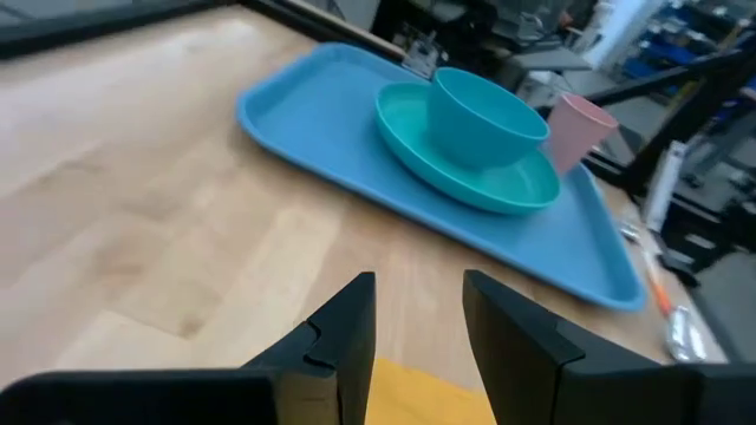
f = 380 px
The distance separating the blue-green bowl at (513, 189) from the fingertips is 40 centimetres.
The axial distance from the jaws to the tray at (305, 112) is 36 centimetres.
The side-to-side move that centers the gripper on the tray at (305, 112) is 10 centimetres left.
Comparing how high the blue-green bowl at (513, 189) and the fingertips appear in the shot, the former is higher.
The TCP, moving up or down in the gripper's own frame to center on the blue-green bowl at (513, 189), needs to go 7 centimetres down.
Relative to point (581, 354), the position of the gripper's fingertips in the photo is higher.
